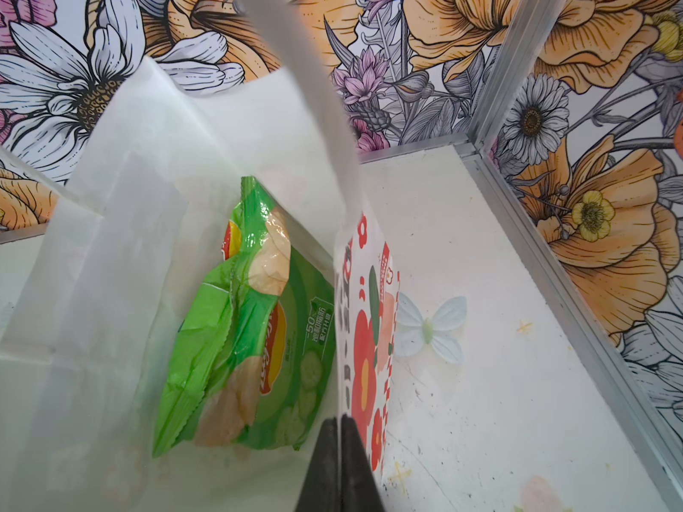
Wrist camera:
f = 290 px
From the viewpoint, the point at (506, 235) is farther than the point at (129, 161) by approximately 29.7 cm.
From the viewpoint, the point at (497, 215) is farther than the point at (30, 39) by approximately 14.7 cm.
From the viewpoint, the point at (49, 163) is farther than the point at (188, 133) by approximately 25.8 cm.
Seen from the camera, the point at (572, 141) lies at a depth of 41.2 cm.
The distance of the point at (129, 161) from the point at (49, 163) is about 42.0 cm.
